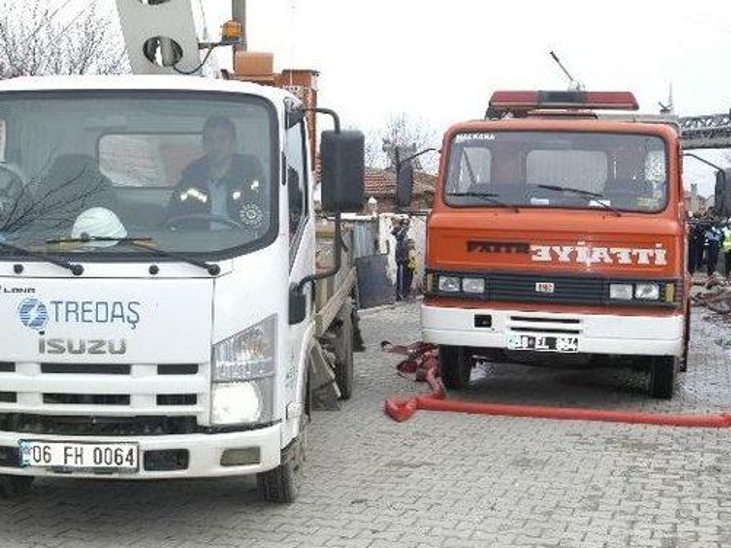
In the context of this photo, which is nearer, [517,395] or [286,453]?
[286,453]

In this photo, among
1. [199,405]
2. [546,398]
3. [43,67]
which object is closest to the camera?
[199,405]

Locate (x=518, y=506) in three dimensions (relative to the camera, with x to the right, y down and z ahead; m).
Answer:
(0.90, 1.37, 6.49)

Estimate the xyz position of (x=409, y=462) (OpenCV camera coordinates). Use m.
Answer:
(0.30, 1.30, 7.60)

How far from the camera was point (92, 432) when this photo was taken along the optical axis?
5407 mm

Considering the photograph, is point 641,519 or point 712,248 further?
point 712,248

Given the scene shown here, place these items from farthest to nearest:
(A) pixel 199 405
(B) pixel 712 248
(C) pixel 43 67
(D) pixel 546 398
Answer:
(B) pixel 712 248 → (C) pixel 43 67 → (D) pixel 546 398 → (A) pixel 199 405

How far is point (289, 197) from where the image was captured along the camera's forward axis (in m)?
5.99

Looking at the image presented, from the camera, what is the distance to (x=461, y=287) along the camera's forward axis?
31.2ft

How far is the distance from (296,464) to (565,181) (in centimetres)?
432

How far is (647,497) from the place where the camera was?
6749 millimetres

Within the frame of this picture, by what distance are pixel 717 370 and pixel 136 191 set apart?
8.74 metres

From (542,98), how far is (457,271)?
8.24ft

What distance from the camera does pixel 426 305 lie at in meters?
9.68

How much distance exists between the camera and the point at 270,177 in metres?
5.76

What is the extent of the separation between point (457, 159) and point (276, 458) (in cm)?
501

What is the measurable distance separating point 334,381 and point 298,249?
3.64 m

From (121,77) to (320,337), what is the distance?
3166 mm

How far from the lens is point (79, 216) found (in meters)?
5.60

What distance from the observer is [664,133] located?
972 centimetres

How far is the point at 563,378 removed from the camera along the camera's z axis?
11640mm

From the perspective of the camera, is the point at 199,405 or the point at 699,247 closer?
the point at 199,405

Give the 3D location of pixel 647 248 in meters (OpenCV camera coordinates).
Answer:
(2.32, -0.21, 9.05)
